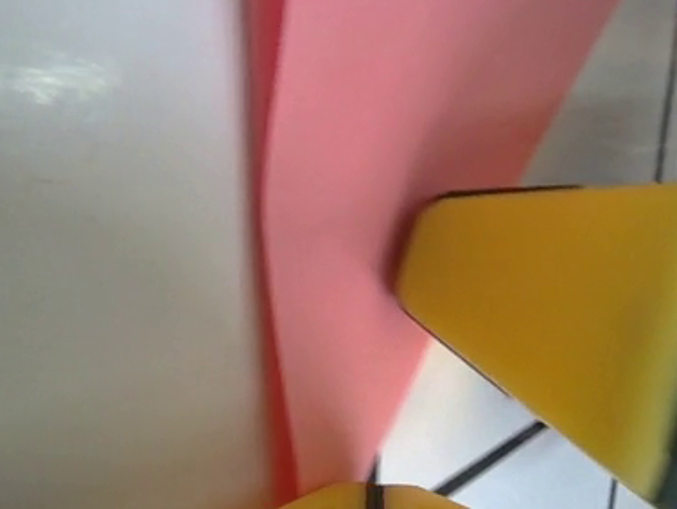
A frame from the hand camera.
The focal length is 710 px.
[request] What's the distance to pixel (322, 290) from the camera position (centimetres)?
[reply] About 9.0 centimetres.
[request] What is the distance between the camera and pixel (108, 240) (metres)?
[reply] 0.069 metres, roughly.
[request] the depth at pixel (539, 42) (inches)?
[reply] About 4.6 inches from the camera.
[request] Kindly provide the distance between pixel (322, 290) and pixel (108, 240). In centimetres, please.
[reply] 3.0 centimetres or so.
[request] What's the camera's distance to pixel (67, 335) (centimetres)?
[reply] Roughly 6.8 centimetres.
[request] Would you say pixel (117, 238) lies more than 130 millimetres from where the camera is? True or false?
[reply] False
